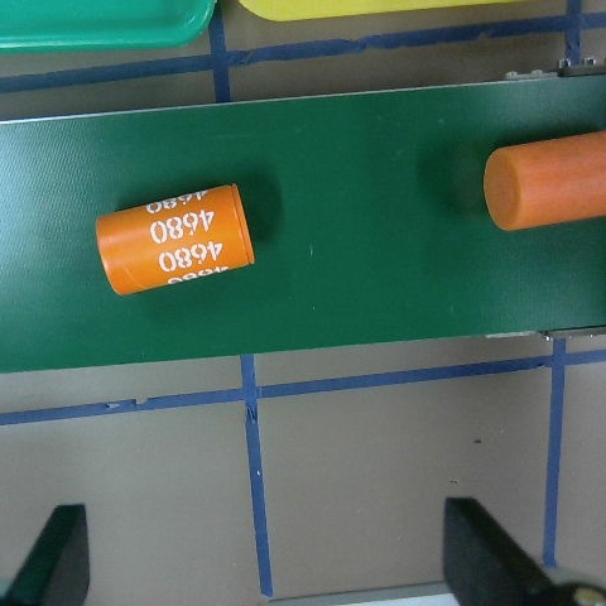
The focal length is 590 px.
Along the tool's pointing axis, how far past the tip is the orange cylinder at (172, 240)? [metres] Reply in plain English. Only counting the approach direction, the orange cylinder at (172, 240) is forward of the fingertip plane by 0.160 meters.
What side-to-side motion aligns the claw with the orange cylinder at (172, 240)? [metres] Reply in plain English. Centering the tool tip on the orange cylinder at (172, 240) calls for a sideways translation of 0.037 meters to the left.
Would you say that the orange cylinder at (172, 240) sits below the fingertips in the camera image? No.
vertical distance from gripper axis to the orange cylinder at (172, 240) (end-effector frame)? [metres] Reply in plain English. The up/down offset of the orange cylinder at (172, 240) from the tool axis, in the tool frame, is 0.074 meters up.
